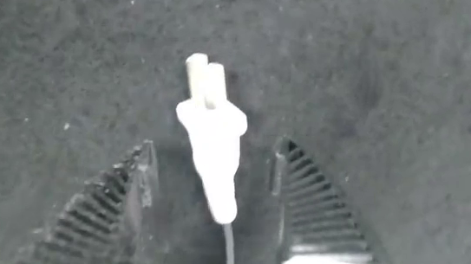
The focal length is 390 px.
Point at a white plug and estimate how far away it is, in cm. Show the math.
Position in the image: (215, 123)
Edge pixels: (192, 145), (246, 126)
Apparent span = √((246 − 192)² + (145 − 126)²) = 57 px
Real span ≈ 1.9 cm
Distance from the camera = focal length × real span / apparent span = 390 × 1.9 / 57 = 13.0 cm
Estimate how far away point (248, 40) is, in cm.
12.3
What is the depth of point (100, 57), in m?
0.12
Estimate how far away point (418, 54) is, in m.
0.14
